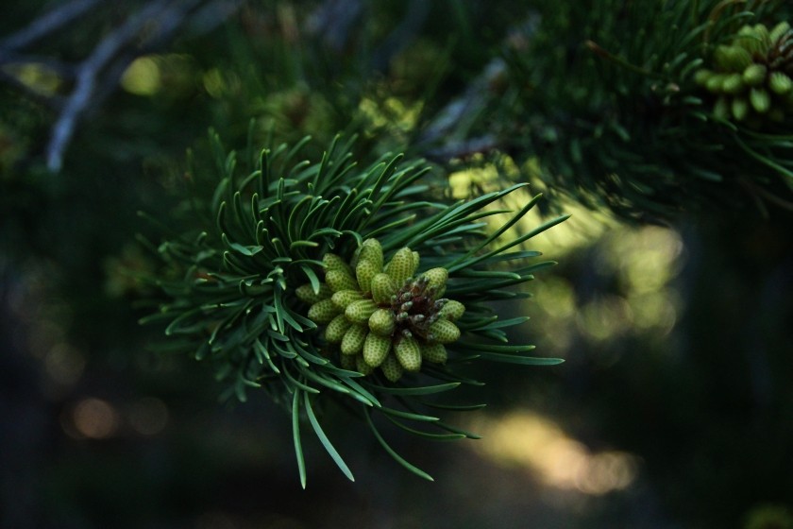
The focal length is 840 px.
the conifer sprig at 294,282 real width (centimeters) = 9.5
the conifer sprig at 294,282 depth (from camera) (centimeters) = 20.2
